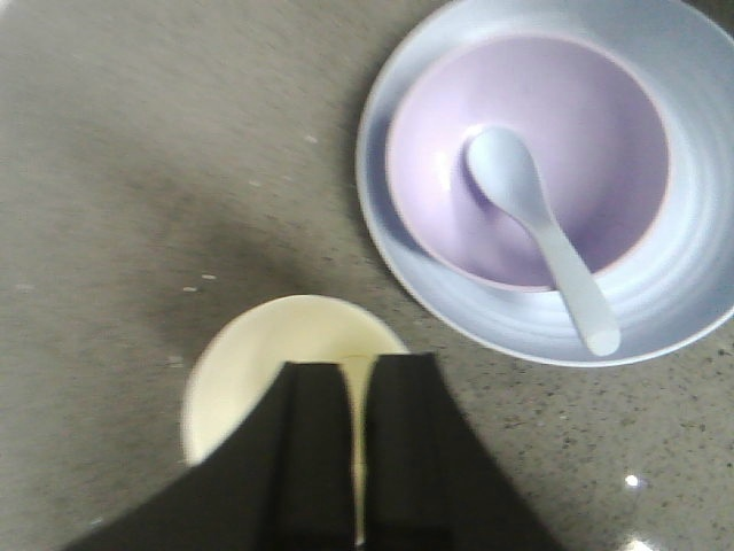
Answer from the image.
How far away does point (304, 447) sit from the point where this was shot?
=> 8.4 cm
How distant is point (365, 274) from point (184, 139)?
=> 15.9 cm
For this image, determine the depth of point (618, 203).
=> 28.9 cm
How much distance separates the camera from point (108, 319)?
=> 37.0 cm
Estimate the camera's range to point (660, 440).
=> 30.2 cm
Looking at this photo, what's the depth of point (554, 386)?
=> 31.7 cm
